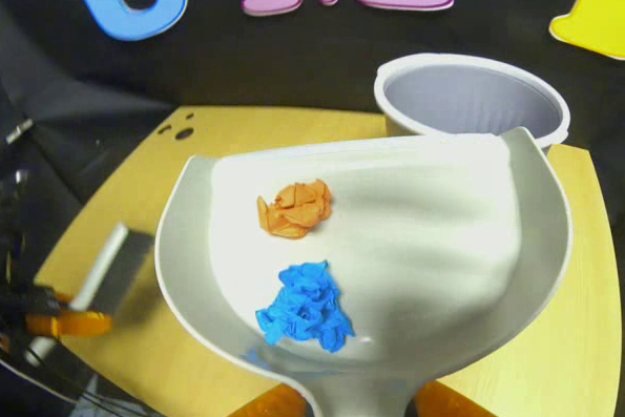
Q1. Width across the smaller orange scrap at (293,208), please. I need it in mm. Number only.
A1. 42

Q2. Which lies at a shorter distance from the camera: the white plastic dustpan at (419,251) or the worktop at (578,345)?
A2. white plastic dustpan

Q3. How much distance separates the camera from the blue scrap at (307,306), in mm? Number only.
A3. 148

